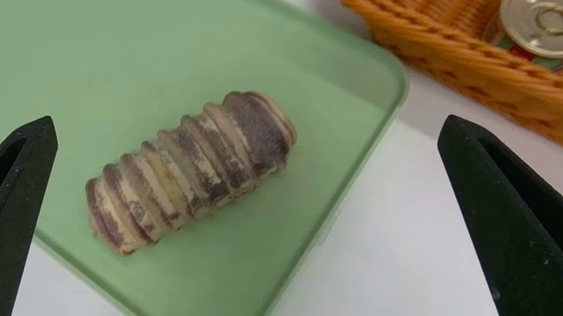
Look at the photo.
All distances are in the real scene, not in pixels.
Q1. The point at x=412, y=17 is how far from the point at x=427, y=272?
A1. 165 mm

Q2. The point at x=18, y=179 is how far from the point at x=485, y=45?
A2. 287 mm

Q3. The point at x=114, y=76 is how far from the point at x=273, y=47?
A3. 134 mm

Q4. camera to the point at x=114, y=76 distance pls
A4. 395 mm

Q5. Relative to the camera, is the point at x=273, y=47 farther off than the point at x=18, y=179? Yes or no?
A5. yes

